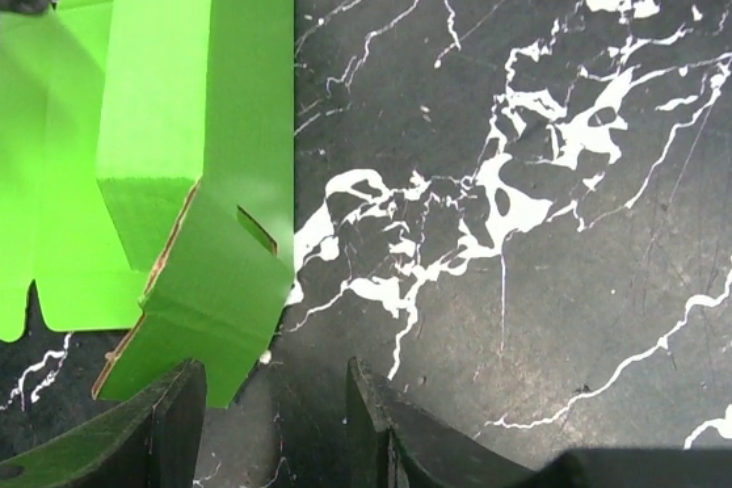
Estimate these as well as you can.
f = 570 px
With respect to the gripper tips, the lateral displacement of the paper box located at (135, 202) is 2.8 cm left.
The remaining forward travel before the fingers are even with the paper box is 1.4 cm.
